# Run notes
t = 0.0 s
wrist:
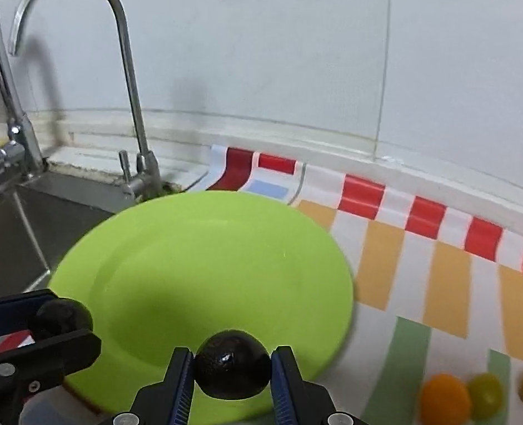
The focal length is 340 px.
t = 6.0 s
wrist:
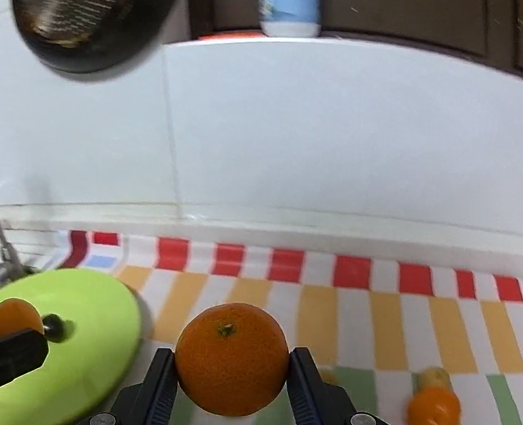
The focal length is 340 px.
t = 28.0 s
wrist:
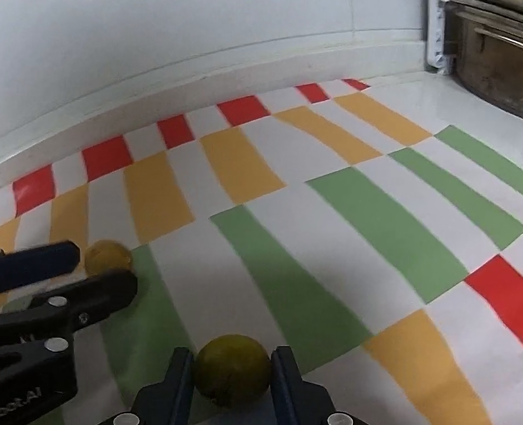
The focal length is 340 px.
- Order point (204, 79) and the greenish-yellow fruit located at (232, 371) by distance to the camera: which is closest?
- The greenish-yellow fruit located at (232, 371).
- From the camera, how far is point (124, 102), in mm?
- 288 millimeters.
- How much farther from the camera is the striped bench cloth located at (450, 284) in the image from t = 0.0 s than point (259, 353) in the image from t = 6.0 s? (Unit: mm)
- 151 millimeters.
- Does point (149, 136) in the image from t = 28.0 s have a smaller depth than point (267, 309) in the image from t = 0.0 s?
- Nope.
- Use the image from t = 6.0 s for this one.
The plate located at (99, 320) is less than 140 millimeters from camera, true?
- Nope.
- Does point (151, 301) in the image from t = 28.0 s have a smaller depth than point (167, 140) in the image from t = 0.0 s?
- Yep.
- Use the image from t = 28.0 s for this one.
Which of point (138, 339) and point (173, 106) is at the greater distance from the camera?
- Point (173, 106).
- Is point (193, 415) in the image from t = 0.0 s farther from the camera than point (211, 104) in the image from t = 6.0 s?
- Nope.
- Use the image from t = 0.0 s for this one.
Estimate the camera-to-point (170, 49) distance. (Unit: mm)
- 369 millimeters.
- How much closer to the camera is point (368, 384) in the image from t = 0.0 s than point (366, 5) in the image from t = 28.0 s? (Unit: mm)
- 176 millimeters.
